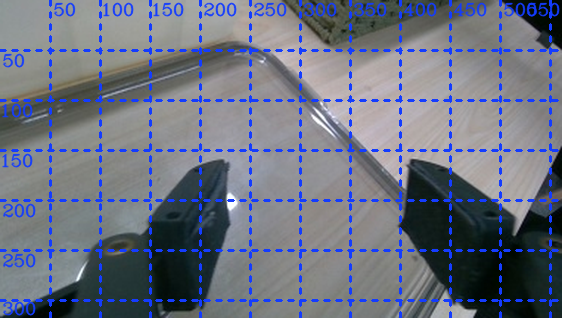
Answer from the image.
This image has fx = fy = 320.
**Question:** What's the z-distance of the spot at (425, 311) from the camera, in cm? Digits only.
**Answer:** 16.5

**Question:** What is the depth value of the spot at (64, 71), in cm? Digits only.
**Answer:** 15.9

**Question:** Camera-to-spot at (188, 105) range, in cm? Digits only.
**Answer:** 18.8

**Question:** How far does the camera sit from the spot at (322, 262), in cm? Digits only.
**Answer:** 16.5

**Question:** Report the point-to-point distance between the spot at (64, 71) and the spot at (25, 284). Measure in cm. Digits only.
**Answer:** 9.9

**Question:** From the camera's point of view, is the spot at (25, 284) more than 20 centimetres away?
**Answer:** no

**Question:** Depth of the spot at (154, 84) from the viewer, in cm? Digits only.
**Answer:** 18.8

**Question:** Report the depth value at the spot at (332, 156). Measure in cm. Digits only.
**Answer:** 20.4

